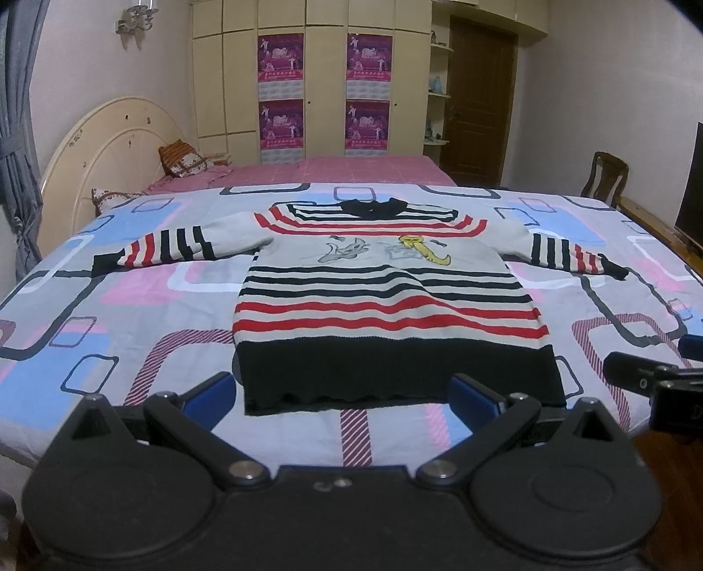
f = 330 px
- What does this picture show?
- A robot's gripper faces a striped sweater laid flat on a patterned cloth, in a bedroom with a bed, cream cupboards and a brown door.
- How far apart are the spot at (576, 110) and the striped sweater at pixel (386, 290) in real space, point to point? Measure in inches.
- I'd say 120.9 inches.
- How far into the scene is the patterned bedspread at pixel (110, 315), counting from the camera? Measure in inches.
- The camera is 15.4 inches from the patterned bedspread at pixel (110, 315).
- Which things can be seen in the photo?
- Sweater, patterned cloth, bed, cushions, wardrobe, posters, curtain, wall light, chair, door, gripper.
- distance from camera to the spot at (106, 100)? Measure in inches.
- Looks like 44.7 inches.
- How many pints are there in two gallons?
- There are 16 pints in two gallons.
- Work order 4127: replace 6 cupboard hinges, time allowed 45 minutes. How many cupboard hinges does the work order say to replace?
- The work order says to replace 6 hinges.
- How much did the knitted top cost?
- The photo doesn't show its price, so I can't tell.
